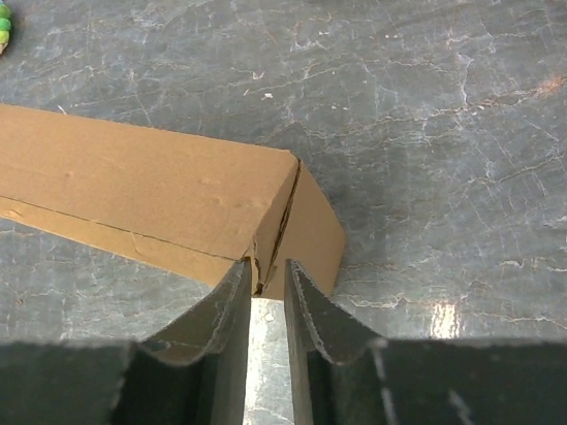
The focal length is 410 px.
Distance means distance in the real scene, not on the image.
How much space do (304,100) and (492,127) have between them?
15.8 centimetres

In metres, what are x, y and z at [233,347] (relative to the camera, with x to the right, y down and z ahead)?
(-0.009, 0.026, 0.076)

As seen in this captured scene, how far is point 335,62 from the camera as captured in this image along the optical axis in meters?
0.366

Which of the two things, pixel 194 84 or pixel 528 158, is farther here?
pixel 194 84

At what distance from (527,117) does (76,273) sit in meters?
0.438

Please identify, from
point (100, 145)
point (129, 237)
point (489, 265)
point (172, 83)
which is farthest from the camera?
point (172, 83)

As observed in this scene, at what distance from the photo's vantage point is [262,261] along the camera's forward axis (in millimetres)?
167

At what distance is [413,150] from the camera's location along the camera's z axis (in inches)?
13.23

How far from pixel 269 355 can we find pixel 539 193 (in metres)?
0.250

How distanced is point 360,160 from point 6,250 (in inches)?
15.76

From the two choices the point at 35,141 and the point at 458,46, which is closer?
the point at 35,141

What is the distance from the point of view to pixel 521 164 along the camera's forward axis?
0.312 meters

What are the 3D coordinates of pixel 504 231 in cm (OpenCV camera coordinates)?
(16.8, 1.5, 30.9)

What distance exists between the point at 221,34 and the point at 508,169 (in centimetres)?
29.2

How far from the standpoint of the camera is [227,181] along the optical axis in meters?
0.175

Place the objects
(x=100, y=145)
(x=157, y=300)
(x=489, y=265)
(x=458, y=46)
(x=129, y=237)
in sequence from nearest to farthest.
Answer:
(x=129, y=237) → (x=100, y=145) → (x=489, y=265) → (x=458, y=46) → (x=157, y=300)

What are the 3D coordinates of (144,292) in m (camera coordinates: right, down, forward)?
(-0.135, 0.078, 0.387)

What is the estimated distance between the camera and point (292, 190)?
0.589ft

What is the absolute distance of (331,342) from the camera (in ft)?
0.247

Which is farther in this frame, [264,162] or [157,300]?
[157,300]

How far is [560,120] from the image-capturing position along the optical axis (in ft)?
1.013

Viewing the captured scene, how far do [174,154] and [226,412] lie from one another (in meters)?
0.144

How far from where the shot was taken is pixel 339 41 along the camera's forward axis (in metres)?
0.367
